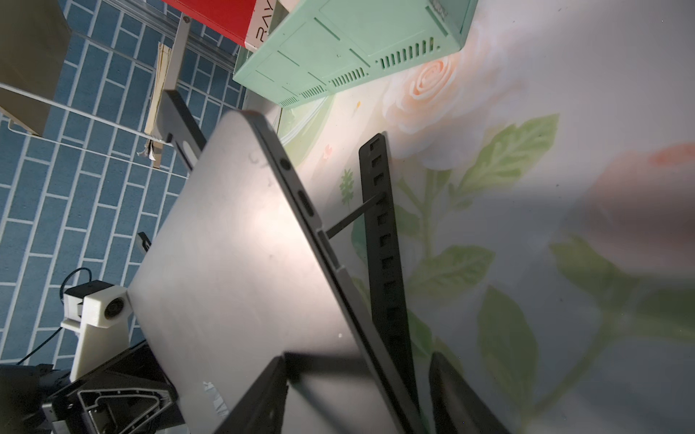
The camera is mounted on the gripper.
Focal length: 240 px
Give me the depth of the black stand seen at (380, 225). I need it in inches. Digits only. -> 7.6
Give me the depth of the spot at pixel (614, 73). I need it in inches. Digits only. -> 4.3
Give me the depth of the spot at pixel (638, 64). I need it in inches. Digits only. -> 4.1
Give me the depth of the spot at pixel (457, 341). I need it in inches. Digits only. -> 5.4
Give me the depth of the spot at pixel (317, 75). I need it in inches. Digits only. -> 10.5
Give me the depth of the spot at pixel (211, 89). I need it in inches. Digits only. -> 28.0
